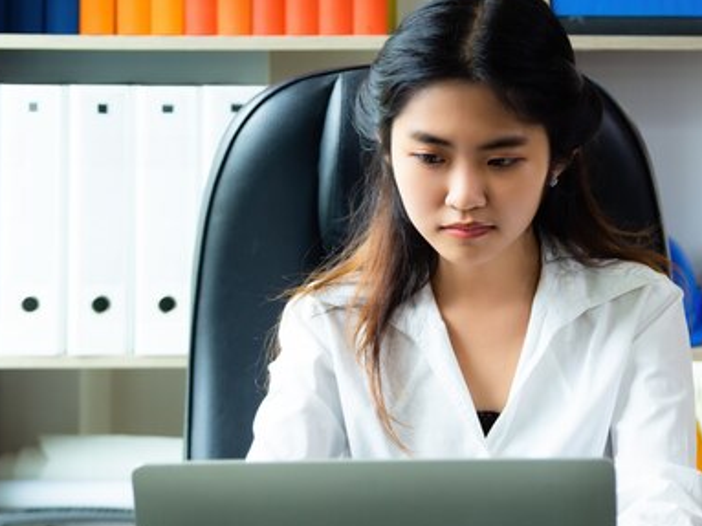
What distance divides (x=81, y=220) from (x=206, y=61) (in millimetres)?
405

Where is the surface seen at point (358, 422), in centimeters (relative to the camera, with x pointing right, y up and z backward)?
(1, -15, -140)

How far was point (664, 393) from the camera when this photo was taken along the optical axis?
135cm

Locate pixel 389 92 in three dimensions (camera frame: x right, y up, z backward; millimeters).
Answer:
(35, 153, -1333)

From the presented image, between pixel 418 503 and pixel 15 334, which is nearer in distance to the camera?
pixel 418 503

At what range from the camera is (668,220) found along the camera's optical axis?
8.21ft

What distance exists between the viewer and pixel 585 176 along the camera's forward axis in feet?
4.51

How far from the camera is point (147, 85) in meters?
2.23

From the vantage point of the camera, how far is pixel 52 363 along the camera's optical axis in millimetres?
2244

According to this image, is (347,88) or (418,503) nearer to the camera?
(418,503)

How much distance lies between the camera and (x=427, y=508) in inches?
27.5

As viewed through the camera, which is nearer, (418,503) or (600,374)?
(418,503)

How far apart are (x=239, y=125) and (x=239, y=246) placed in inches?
4.5

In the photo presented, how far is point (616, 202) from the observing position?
138 centimetres

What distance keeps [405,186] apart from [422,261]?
170 mm

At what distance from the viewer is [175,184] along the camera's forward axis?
2212mm

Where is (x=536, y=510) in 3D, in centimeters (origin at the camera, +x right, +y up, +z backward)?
(9, -12, -70)

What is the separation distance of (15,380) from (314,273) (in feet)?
4.29

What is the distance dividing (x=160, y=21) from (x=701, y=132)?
924 mm

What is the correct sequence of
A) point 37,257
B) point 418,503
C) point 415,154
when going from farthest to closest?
point 37,257
point 415,154
point 418,503

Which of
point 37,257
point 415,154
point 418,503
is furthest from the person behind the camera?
point 37,257

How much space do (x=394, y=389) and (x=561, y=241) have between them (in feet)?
0.72

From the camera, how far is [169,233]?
2218 millimetres
